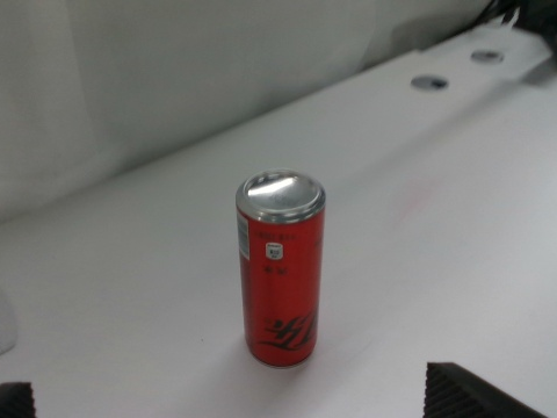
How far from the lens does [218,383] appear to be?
370 millimetres

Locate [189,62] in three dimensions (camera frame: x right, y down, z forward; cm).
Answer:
(-10.1, -16.7, 59.4)

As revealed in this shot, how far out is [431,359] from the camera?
377 millimetres

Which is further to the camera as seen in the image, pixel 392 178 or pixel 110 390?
pixel 392 178

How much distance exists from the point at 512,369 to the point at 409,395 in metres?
0.08

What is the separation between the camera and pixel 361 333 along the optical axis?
0.39 meters

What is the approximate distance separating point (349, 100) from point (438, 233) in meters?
0.27

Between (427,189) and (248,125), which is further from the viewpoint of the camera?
(248,125)

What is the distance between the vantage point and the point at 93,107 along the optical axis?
53.6cm

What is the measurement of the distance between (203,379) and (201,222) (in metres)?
0.16

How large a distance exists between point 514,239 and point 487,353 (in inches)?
5.21

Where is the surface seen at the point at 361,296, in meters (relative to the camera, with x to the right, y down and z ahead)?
(0.066, 0.070, 0.420)

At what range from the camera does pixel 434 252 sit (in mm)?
458

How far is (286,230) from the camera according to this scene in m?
0.29

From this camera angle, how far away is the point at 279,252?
11.82 inches

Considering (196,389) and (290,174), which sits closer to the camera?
(290,174)

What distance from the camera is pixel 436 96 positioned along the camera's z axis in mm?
694

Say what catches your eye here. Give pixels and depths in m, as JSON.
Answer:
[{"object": "can", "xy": [280, 267], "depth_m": 0.309}]
